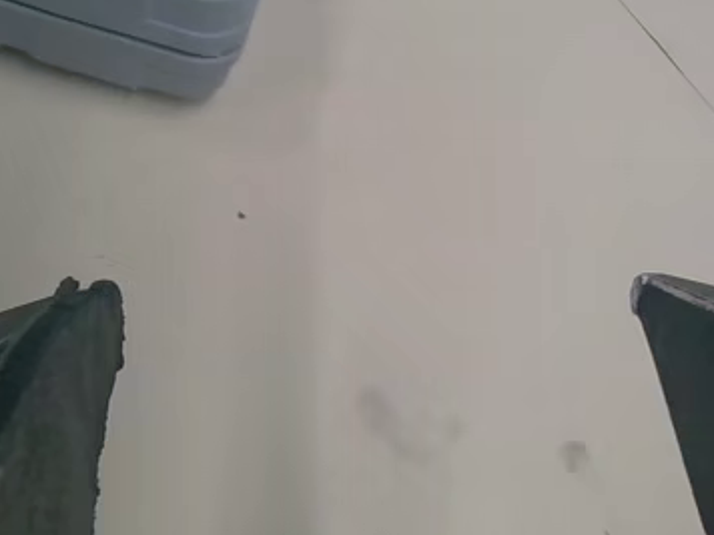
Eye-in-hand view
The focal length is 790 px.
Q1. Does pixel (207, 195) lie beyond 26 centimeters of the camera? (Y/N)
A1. N

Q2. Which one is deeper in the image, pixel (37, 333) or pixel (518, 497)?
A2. pixel (518, 497)

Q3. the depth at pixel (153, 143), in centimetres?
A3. 19.8 centimeters

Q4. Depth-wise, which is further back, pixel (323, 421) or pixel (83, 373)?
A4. pixel (323, 421)

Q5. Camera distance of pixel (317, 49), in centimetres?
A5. 23.5 centimeters

